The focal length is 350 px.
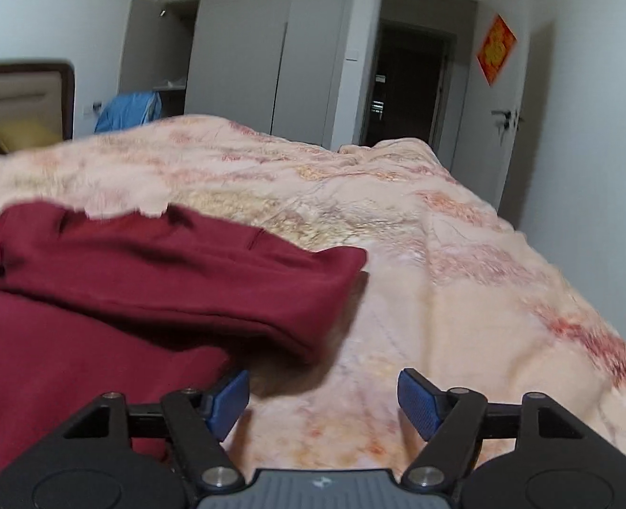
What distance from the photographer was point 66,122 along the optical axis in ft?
5.733

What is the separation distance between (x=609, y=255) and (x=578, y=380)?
163.8cm

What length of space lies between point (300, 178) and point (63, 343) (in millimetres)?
552

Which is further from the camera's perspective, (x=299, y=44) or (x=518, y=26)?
(x=299, y=44)

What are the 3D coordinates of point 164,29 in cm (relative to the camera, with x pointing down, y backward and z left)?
(-219.9, -265.0, 142.1)

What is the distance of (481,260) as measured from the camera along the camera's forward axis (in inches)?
12.92

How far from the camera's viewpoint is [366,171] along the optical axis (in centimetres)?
77.4

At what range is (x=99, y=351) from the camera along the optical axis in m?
0.158

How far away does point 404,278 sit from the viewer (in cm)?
28.1

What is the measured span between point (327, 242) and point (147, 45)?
3275 millimetres

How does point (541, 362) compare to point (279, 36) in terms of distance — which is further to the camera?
point (279, 36)

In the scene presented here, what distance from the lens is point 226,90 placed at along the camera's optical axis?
267.0cm

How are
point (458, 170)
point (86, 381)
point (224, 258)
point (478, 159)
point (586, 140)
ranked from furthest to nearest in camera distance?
1. point (458, 170)
2. point (478, 159)
3. point (586, 140)
4. point (224, 258)
5. point (86, 381)

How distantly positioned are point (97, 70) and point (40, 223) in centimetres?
267.3

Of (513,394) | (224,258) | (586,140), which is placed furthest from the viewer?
(586,140)

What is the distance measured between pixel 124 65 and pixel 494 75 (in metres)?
2.861

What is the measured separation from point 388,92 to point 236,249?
417.8 cm

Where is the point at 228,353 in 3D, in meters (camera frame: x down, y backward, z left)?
(0.051, -0.176, 0.045)

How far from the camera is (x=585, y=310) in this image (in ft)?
0.916

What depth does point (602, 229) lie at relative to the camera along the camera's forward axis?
1293 mm

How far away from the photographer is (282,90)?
8.589 feet

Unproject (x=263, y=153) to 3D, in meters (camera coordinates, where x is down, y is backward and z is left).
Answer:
(-0.317, -1.067, 0.153)

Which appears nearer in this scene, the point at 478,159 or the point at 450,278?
the point at 450,278
